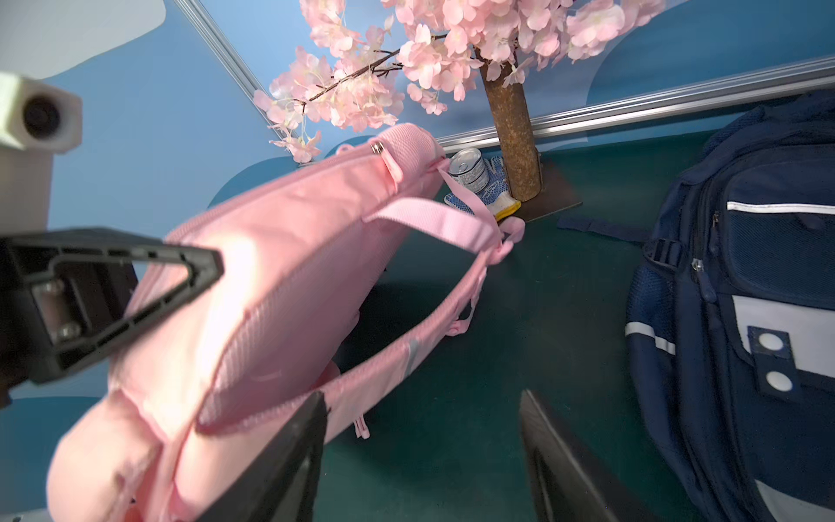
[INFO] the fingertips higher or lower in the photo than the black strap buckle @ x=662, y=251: Lower.
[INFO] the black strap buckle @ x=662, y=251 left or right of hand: Right.
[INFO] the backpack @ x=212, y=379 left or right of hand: Left.
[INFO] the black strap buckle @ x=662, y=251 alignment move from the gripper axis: 10.8 inches to the right, 2.3 inches down.
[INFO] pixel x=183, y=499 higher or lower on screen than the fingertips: Lower.
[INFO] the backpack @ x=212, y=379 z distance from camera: 6.2 inches.
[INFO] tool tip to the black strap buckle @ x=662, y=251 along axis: 9.2 inches.
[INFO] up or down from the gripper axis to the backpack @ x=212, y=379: Down.
